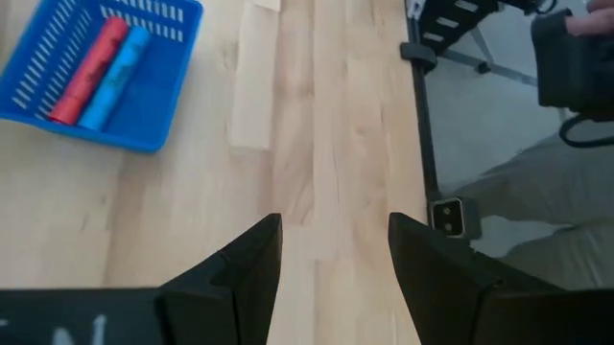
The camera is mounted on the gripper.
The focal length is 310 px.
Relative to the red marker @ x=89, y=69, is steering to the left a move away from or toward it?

toward

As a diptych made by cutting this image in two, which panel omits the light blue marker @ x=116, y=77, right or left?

right

